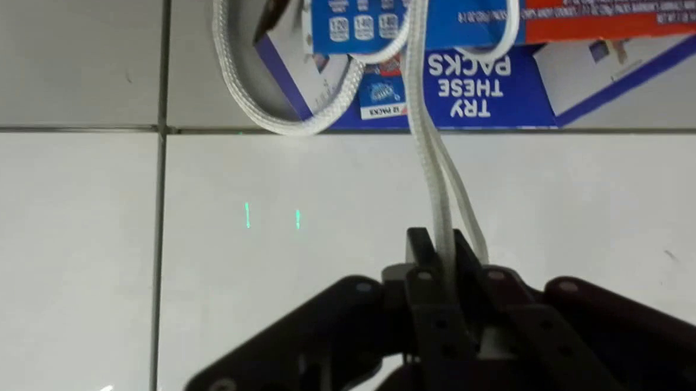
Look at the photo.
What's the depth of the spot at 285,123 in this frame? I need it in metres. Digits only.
0.397

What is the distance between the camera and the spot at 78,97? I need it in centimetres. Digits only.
39.3

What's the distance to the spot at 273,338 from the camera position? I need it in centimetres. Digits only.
9.9

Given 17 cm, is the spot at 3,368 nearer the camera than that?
no

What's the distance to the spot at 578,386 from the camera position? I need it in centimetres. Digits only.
7.6

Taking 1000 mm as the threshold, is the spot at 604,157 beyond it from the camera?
no

